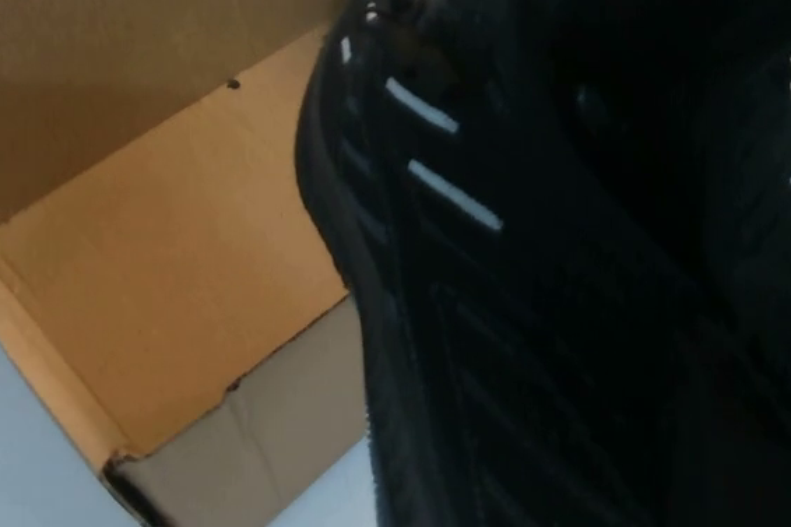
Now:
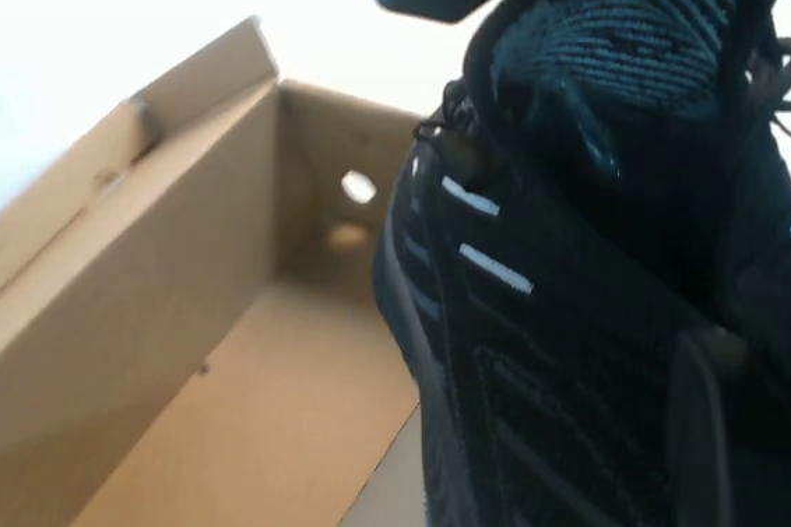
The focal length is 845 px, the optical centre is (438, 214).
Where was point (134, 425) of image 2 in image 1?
[142, 118]
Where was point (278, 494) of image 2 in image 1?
[286, 239]
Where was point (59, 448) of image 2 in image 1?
[52, 108]
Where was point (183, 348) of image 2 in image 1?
[218, 52]
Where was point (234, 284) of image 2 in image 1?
[293, 0]
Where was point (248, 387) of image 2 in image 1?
[279, 119]
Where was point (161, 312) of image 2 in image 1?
out of view
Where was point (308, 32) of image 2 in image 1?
out of view
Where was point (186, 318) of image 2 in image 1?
[231, 16]
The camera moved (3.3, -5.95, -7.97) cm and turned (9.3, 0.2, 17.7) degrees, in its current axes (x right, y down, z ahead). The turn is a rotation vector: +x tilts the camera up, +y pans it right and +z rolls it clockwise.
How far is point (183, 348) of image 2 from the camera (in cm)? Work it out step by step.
Same point in image 1: (218, 52)
Lens distortion: small
Corrected for the turn = (218, 52) rotated by (-9.3, -0.2, -17.7) degrees = (200, 263)
Shift in y = 263 - 348 = -85 px
Pixels from centre = 263 - 214 = 49 px
Depth = (focal length * move down - pixels from centre * move ahead) / shift = (845 * (-5.95) - 49 * (-7.97)) / (-85) = (-5027.75 - (-390.53)) / (-85) = -4637.22 / (-85) = 54.6 cm
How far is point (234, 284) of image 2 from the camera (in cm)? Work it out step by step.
Same point in image 1: (293, 0)
Lens distortion: small
Corrected for the turn = (293, 0) rotated by (-9.3, -0.2, -17.7) degrees = (257, 192)
Shift in y = 192 - 284 = -92 px
Pixels from centre = 192 - 214 = -22 px
Depth = (focal length * move down - pixels from centre * move ahead) / shift = (845 * (-5.95) - (-22) * (-7.97)) / (-92) = (-5027.75 - 175.34) / (-92) = -5203.09 / (-92) = 56.6 cm
